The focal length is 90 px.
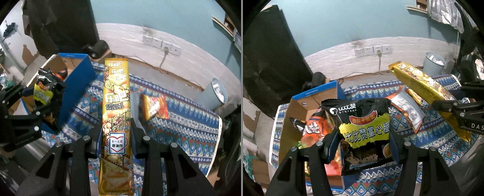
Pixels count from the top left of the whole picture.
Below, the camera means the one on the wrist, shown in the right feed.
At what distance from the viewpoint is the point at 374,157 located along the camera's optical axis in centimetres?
9.4

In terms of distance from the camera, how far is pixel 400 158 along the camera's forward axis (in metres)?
0.061

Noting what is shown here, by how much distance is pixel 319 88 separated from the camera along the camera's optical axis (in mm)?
299

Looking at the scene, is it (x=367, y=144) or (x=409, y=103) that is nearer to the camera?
(x=367, y=144)

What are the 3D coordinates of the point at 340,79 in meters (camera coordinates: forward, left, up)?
(1.006, 0.252, 0.249)

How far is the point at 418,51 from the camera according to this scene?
74.2cm

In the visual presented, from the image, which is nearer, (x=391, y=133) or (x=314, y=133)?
(x=391, y=133)

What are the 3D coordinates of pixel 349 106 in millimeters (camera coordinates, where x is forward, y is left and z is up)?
(101, 15, -5)

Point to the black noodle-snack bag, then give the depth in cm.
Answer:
(363, 128), 9.6 cm

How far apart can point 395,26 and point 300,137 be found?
98.7cm

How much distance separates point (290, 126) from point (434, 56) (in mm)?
1218

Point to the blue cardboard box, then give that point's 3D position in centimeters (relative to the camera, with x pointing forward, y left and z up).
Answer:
(315, 96), at (32.8, 18.5, 2.0)

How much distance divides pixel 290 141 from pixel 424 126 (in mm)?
487

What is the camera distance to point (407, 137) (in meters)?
0.262

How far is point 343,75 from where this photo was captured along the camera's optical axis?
0.972 metres

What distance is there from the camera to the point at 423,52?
0.745 metres

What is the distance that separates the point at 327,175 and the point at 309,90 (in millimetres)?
296

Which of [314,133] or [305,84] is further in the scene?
[305,84]

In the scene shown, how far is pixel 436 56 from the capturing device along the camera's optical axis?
2.128 feet
